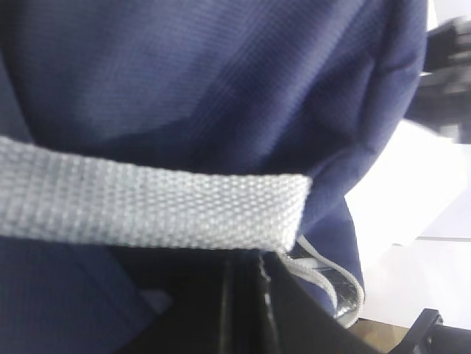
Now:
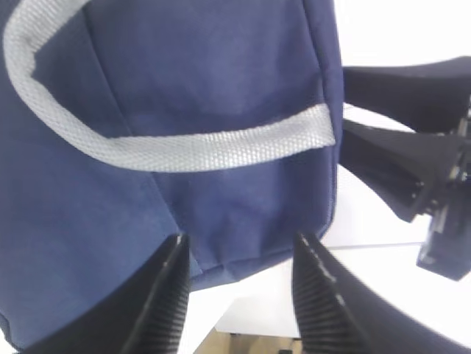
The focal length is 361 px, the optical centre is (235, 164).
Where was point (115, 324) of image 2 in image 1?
on the gripper
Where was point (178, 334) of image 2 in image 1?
on the gripper
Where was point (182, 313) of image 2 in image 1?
on the gripper
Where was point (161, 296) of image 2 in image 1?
on the gripper
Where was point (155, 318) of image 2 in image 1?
on the gripper
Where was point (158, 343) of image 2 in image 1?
on the gripper
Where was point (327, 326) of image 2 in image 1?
on the gripper
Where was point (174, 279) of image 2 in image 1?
on the gripper
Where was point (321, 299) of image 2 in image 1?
on the gripper
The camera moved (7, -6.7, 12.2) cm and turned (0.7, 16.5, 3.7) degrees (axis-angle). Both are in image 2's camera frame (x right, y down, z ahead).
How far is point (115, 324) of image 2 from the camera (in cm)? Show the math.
Same point in image 1: it moves with the camera, so can't triangulate
Depth ≈ 6.9 cm
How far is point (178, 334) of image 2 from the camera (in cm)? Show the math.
Same point in image 1: it moves with the camera, so can't triangulate
Depth ≈ 10.3 cm
